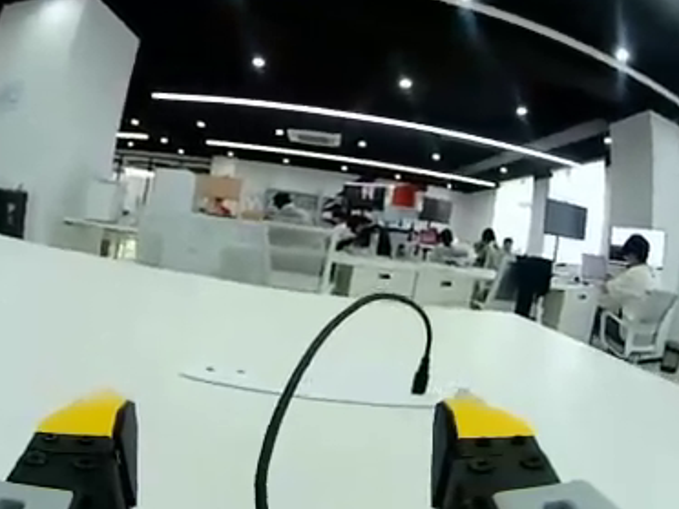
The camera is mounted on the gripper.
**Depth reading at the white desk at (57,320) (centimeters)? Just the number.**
43

